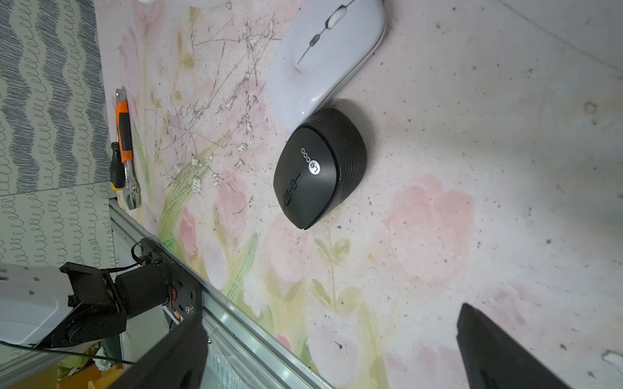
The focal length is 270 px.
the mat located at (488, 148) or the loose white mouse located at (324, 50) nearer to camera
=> the mat
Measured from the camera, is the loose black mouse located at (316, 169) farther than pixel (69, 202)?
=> no
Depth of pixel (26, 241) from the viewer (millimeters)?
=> ~570 millimeters
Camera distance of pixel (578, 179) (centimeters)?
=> ~11.5 centimeters
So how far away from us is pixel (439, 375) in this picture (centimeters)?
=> ~18.4 centimeters
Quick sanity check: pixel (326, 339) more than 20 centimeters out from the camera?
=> yes
